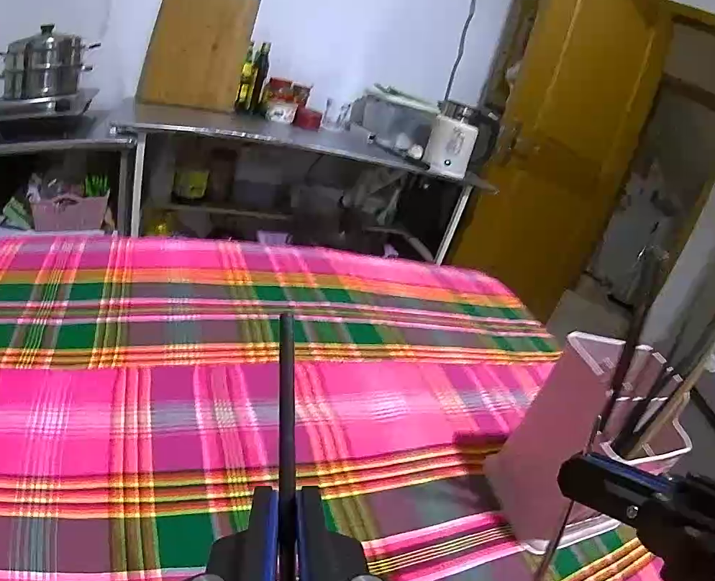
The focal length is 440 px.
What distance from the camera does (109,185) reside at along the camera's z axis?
103.2 cm

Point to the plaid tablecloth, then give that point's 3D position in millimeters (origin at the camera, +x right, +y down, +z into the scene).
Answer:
(80,429), at (-189, 88, 248)

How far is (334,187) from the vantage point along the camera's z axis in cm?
162.1

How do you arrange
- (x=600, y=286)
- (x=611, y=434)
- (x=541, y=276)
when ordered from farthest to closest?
(x=600, y=286) → (x=541, y=276) → (x=611, y=434)

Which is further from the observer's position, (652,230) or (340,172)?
(652,230)

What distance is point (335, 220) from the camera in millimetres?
1570

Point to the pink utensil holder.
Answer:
(540,436)

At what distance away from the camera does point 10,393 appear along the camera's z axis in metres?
0.248

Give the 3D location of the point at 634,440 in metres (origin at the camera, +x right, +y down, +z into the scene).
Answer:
(0.222, 0.101, 0.283)

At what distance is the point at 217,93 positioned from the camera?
1.324 metres

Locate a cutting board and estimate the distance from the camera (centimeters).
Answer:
(198, 47), 124.3 centimeters

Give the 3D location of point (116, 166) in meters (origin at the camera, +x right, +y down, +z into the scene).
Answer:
(-0.614, -0.360, 1.024)

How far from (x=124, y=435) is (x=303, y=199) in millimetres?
1390

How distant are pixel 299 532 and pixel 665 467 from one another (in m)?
0.350

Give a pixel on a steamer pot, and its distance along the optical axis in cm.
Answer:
(44,62), 85.4 cm

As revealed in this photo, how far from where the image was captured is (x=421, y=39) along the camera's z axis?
153.9 centimetres

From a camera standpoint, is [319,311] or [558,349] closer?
[319,311]

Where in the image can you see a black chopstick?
(286, 386)

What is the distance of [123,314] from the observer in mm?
367

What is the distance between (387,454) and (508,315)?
1.259 ft

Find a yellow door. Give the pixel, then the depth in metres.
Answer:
(569,119), 1.524 metres

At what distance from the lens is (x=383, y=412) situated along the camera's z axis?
36.3cm

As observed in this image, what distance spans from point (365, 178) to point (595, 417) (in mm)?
1429
